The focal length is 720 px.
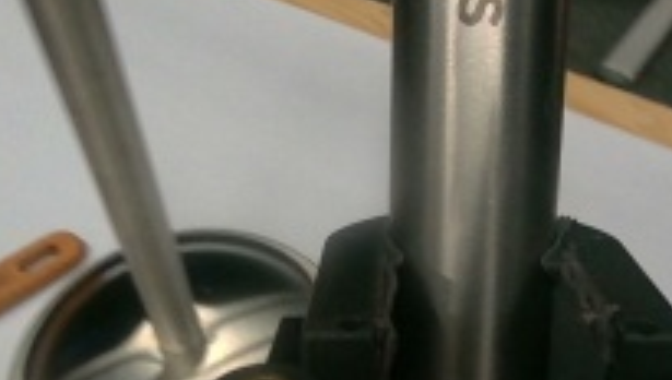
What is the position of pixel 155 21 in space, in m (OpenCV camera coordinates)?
(-0.120, -0.113, 0.503)

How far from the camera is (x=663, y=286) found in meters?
0.335

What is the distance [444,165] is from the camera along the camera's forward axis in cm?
9.2

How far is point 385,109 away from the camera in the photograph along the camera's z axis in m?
0.433

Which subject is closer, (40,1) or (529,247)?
(529,247)

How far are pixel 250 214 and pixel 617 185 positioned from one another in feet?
0.658

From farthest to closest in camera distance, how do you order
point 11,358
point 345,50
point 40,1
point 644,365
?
point 345,50 → point 11,358 → point 40,1 → point 644,365

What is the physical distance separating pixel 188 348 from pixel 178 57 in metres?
0.234

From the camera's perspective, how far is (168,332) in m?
0.287

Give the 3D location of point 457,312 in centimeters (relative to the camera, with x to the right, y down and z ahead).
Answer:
(1.6, 1.6, 9.1)

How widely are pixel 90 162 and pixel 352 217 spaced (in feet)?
0.563

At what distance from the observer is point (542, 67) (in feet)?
0.299

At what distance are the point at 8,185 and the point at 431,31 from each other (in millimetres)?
358

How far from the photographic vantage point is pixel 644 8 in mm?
1574

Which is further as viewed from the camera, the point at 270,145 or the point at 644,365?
the point at 270,145

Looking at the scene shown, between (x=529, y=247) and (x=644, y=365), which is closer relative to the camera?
(x=644, y=365)

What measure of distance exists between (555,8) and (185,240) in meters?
0.293

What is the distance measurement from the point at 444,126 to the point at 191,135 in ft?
1.124

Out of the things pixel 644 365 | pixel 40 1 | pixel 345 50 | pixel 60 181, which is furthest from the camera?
pixel 345 50

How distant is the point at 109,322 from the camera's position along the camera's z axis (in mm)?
328

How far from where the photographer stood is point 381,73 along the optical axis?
45.7 centimetres

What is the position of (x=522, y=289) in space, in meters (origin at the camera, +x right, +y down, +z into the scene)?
(0.025, 0.013, 0.092)

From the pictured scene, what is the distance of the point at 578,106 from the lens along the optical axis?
447 millimetres
